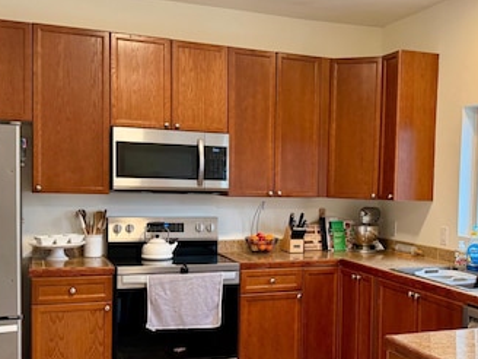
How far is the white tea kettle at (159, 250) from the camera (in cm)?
393.4
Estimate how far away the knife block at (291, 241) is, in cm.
441.2
